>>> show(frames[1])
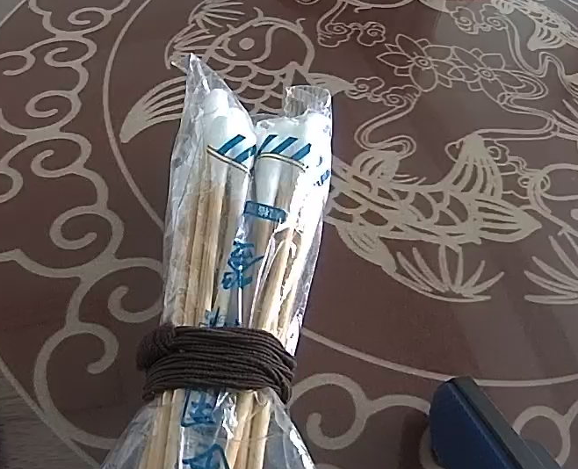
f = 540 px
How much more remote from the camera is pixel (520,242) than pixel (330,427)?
3.7 centimeters.
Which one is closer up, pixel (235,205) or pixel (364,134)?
Pixel (235,205).
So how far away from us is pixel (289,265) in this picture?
10.0 centimeters.
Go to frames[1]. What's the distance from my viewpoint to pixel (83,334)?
12.0 centimeters.
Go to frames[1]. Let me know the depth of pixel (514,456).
8.3 centimeters.
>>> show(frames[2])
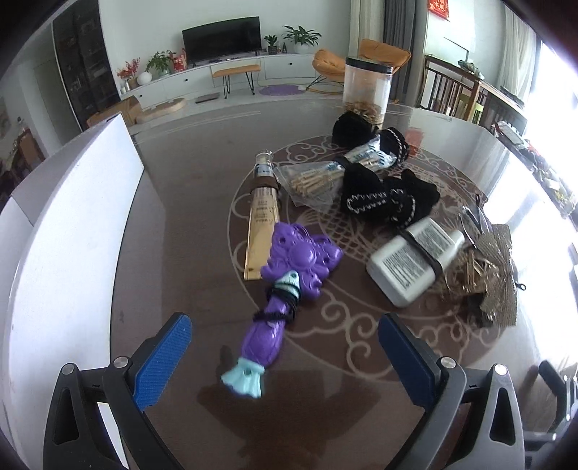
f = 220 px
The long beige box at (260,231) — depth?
17.5 centimeters.
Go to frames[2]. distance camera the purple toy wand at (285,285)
13.7 centimeters.
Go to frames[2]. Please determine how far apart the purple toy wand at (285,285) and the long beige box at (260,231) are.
5.6 centimeters.
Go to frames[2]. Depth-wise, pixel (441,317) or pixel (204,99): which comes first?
Pixel (441,317).
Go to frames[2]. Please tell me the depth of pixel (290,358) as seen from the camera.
13.2 centimeters.
